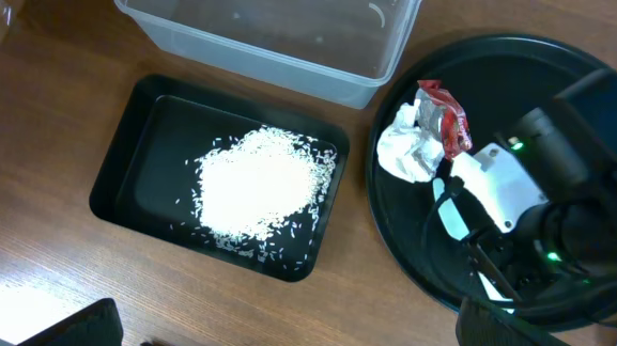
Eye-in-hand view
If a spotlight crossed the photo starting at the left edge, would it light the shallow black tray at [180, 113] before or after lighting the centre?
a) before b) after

a) before

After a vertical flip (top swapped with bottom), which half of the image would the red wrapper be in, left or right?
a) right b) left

a) right

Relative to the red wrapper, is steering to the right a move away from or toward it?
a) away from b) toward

b) toward

